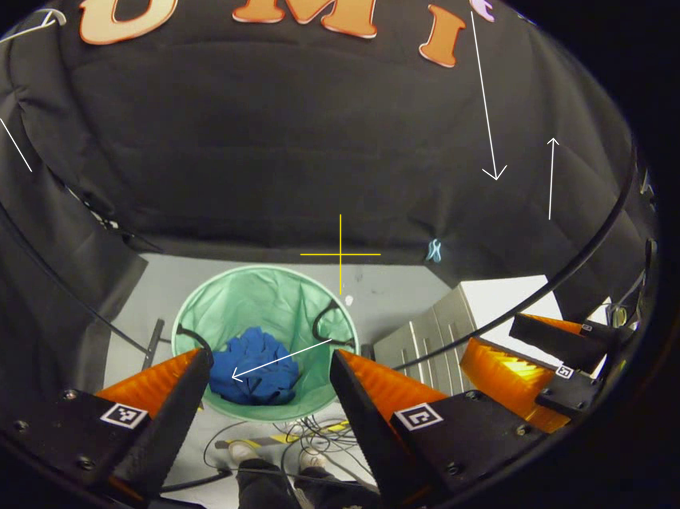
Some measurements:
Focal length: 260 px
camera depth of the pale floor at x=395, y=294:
132cm.
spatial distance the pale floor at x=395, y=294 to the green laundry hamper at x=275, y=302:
79cm.
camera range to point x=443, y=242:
138cm.
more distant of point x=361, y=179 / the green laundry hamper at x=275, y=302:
Point x=361, y=179.
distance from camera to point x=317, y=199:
94cm.
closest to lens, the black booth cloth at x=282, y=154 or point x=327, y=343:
Point x=327, y=343.
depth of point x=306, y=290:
63cm.
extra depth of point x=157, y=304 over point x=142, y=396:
77cm.
